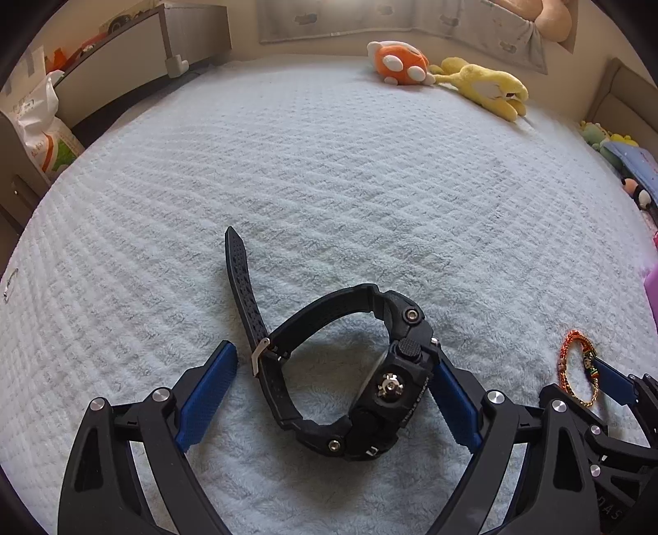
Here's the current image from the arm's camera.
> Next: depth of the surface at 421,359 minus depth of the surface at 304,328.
about -2.8 cm
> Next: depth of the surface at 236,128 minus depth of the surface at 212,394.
about 15.9 cm
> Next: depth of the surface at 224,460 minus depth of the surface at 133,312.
about -3.7 cm
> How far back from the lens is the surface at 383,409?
about 6.2 cm
